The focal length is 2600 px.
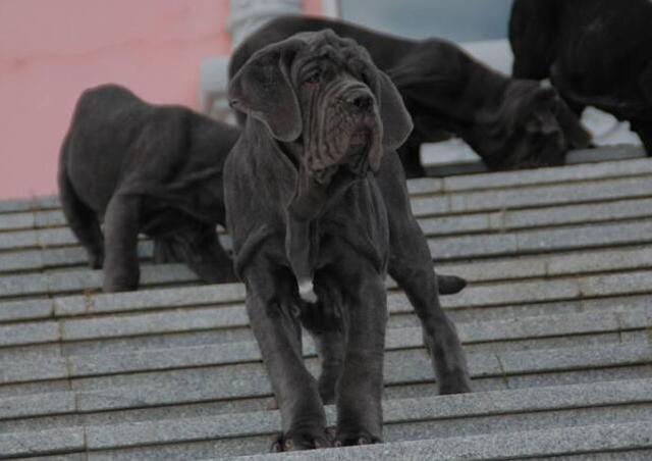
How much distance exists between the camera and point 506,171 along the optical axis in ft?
36.7

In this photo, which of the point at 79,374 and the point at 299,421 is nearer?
the point at 299,421

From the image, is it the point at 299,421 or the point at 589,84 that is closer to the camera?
the point at 299,421

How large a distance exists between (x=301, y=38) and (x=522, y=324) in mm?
1766

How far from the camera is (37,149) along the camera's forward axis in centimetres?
1490

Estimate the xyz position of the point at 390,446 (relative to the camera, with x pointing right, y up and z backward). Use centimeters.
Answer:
(16, -53, -641)

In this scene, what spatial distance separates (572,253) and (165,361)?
213 cm

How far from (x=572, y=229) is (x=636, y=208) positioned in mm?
270

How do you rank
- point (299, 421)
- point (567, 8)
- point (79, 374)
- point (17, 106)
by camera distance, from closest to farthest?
point (299, 421) → point (79, 374) → point (567, 8) → point (17, 106)

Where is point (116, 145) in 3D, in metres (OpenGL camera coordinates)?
(-0.86, 0.35, -10.70)

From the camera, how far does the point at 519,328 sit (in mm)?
8539

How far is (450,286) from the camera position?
342 inches

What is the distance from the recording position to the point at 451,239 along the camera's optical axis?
33.0ft

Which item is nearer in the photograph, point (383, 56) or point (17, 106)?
point (383, 56)

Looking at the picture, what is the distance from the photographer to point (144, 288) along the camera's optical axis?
33.4 ft

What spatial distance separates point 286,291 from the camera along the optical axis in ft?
24.1

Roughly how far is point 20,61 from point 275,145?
26.3 feet

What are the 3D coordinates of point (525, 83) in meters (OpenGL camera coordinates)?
(0.90, 0.67, -11.77)

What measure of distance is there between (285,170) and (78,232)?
139 inches

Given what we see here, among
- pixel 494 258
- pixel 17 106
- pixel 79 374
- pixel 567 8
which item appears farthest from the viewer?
pixel 17 106

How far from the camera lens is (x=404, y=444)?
21.1 ft

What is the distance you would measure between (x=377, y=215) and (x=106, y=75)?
7.53 m

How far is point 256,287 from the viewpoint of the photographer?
7332 mm
